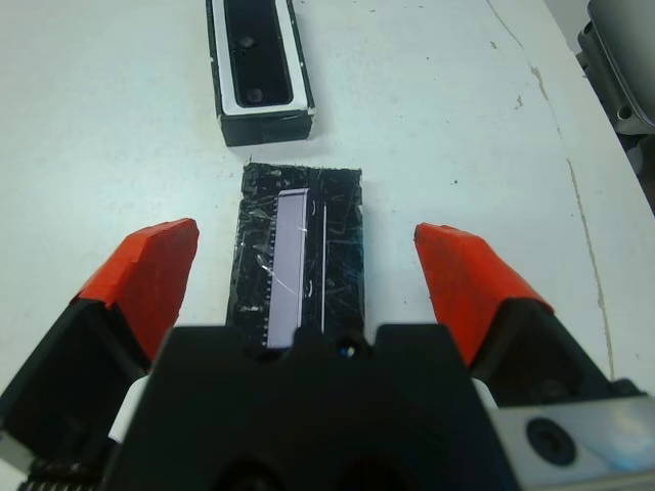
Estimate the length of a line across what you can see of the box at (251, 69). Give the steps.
True size ≈ 5.0 cm
Opposite edges: (212, 75), (304, 63)
Size in pixels = √((304 - 212)² + (75 - 63)²) = 93 px
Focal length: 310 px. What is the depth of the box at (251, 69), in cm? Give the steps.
Depth = focal length × true size / size in pixels = 310 × 5.0 / 93 = 16.7 cm
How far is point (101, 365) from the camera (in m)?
0.072
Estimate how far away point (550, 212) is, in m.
0.171
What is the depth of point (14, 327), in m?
0.143
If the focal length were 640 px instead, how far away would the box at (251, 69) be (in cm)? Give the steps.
Depth = focal length × true size / size in pixels = 640 × 5.0 / 93 = 34.4 cm
